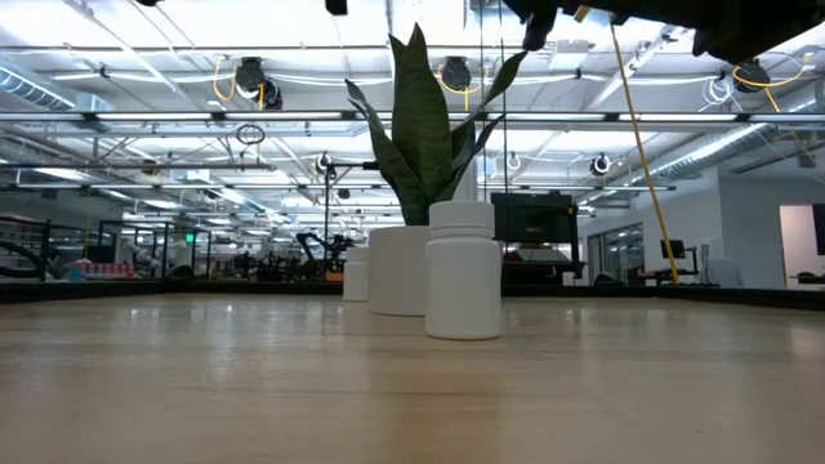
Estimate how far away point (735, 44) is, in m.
0.345
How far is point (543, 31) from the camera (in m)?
0.385
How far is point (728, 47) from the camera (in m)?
0.349
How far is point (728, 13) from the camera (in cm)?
30.7
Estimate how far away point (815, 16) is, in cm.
31.3
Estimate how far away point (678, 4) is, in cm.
31.9
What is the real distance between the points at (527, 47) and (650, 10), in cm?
10.9
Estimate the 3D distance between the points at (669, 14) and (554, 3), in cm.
9.6
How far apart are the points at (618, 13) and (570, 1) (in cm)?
4.0
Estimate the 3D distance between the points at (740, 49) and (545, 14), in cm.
16.2
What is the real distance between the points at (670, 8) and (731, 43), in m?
0.070
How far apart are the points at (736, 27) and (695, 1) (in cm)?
3.7
